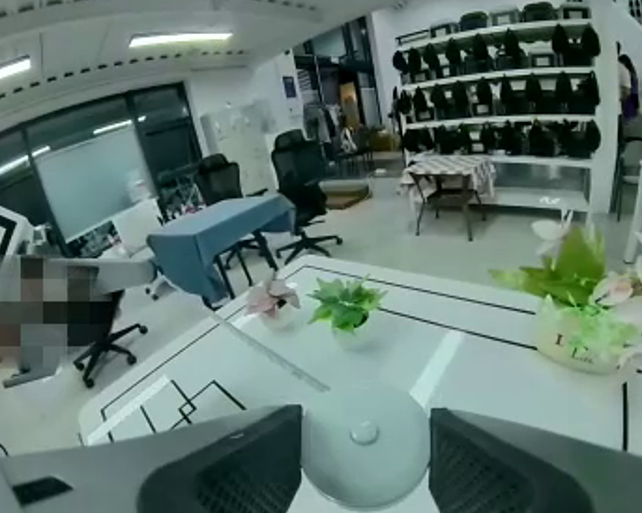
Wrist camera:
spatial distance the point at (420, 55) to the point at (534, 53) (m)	1.12
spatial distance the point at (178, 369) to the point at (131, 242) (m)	2.99
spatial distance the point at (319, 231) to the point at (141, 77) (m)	3.67
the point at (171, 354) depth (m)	0.49
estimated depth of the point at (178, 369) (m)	0.44
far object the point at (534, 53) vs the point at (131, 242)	point at (131, 242)
